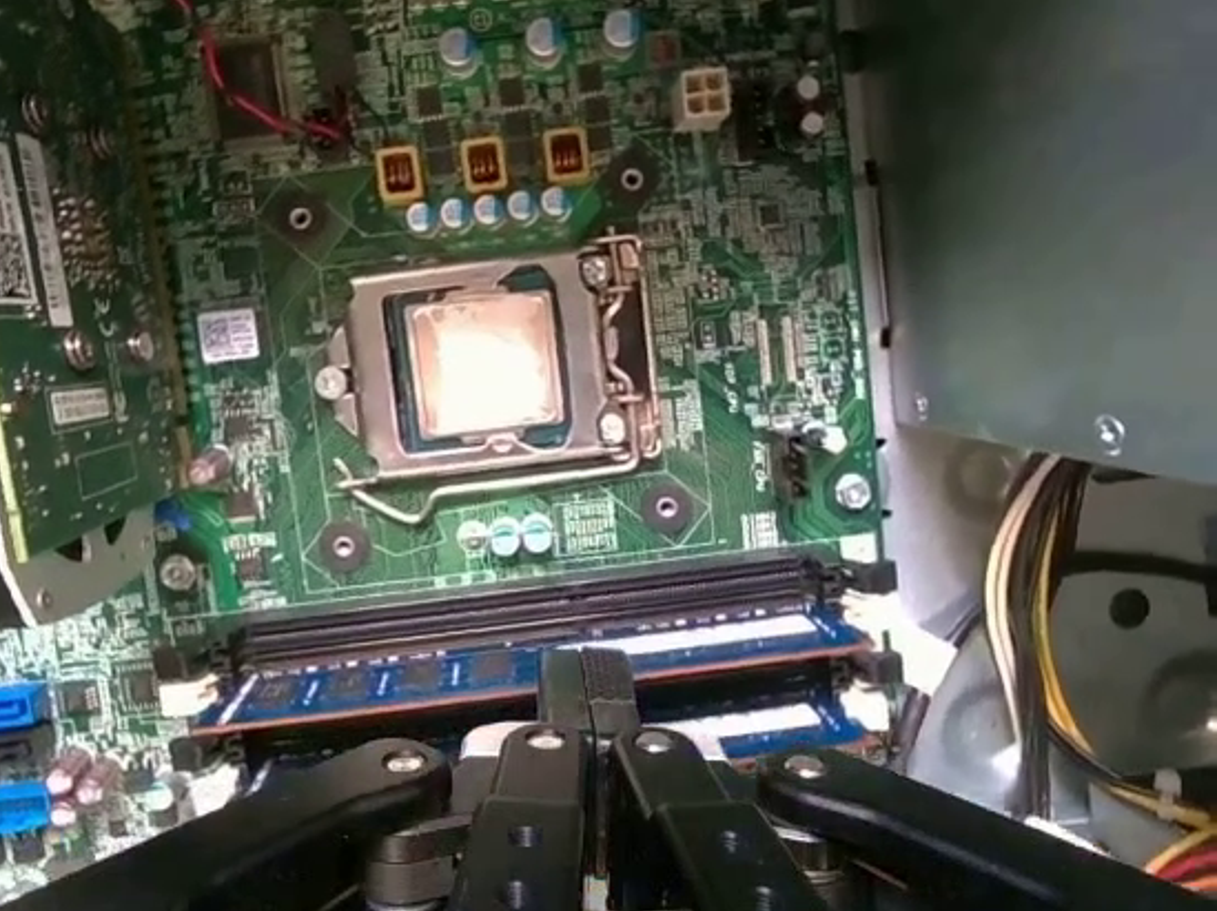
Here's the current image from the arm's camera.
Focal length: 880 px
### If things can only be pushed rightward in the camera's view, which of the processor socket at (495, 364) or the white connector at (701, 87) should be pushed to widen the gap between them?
The white connector.

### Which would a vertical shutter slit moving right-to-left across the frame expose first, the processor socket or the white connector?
The white connector.

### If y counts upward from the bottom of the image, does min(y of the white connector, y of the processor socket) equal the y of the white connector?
No.

